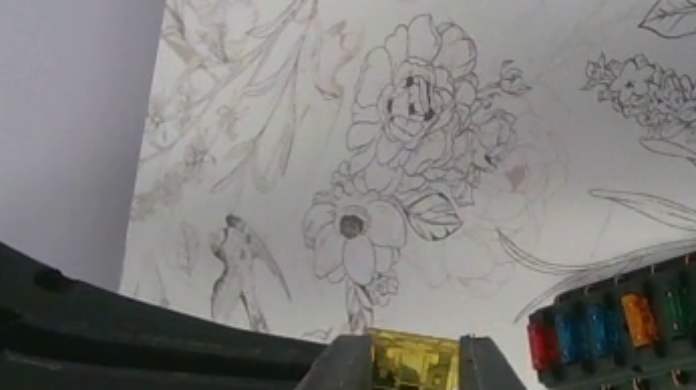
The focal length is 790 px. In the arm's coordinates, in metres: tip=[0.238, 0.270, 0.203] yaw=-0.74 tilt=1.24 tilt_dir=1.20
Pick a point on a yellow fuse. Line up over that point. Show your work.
Yellow fuse: at (409, 362)
Spot straight below the gripper: (393, 357)
Error right in the picture ~ 0.005 m
Error up in the picture ~ -0.001 m
Picture right, in the arm's axes = (cos(yaw), sin(yaw)) = (cos(-0.74), sin(-0.74)) = (0.738, -0.674)
Picture up, in the arm's axes = (-sin(yaw), cos(yaw)) = (0.674, 0.738)
Move = error right * picture right + error up * picture up = 0.005 * (0.738, -0.674) + (-0.001) * (0.674, 0.738) = (0.003, -0.004) m
Goal = tip + move = (0.238, 0.270) + (0.003, -0.004) = (0.241, 0.266) m
Length of the move = sqrt(0.003**2 + (-0.004)**2) = 0.005 m
Lined up before the move (within 0.02 m)? 0.005 < 0.02, so yes
